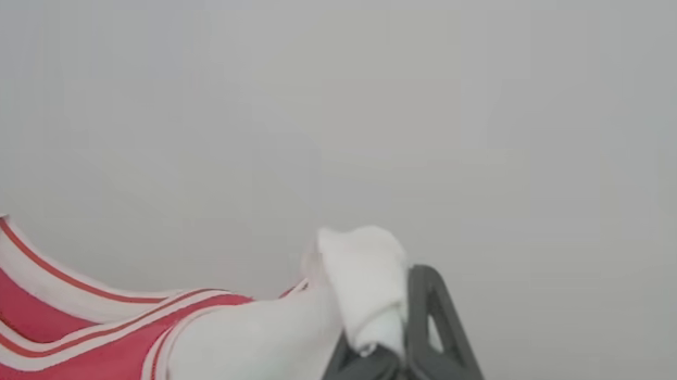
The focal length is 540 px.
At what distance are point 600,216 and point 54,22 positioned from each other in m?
0.56

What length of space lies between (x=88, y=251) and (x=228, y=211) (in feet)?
0.76

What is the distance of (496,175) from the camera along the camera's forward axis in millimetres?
489

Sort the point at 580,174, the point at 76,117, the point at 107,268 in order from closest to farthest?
the point at 580,174 < the point at 76,117 < the point at 107,268

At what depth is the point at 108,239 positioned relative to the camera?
27.52 inches

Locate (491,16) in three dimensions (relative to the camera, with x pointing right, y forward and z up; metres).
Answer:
(0.122, 0.422, 0.138)

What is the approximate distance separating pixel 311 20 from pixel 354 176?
0.507 feet

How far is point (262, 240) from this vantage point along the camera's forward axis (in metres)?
0.62

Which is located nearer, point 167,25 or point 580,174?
point 580,174

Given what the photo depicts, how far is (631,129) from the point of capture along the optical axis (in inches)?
16.86

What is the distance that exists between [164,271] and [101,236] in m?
0.09

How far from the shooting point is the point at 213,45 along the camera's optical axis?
1.693ft

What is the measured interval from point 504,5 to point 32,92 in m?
0.51

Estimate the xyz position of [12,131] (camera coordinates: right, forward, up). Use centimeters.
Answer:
(-37.6, 65.6, 6.7)

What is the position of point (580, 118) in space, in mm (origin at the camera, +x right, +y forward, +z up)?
(203, 438, 60)

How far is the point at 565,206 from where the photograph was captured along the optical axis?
1.584 ft

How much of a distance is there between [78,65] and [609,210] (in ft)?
1.78

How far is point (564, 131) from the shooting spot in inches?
17.64

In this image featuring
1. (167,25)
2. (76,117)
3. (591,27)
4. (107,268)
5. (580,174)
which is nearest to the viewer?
(591,27)

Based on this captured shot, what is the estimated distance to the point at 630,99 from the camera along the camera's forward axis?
41.7cm

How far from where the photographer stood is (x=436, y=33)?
1.452 feet

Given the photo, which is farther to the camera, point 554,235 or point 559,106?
point 554,235

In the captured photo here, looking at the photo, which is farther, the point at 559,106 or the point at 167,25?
the point at 167,25
